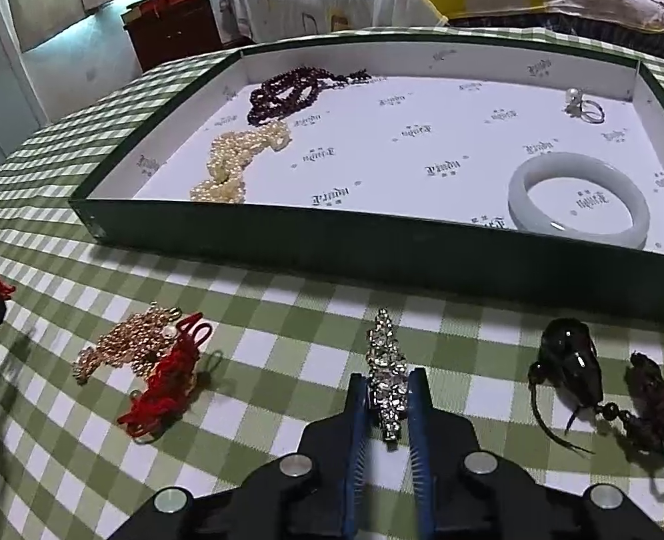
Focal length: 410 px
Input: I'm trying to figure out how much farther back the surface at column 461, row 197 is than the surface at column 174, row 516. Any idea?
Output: 0.124 metres
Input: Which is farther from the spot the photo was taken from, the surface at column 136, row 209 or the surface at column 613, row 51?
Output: the surface at column 613, row 51
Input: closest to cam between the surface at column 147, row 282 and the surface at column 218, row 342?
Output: the surface at column 218, row 342
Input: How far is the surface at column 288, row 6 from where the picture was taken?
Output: 0.853 metres
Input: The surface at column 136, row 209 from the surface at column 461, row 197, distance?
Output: 0.155 metres
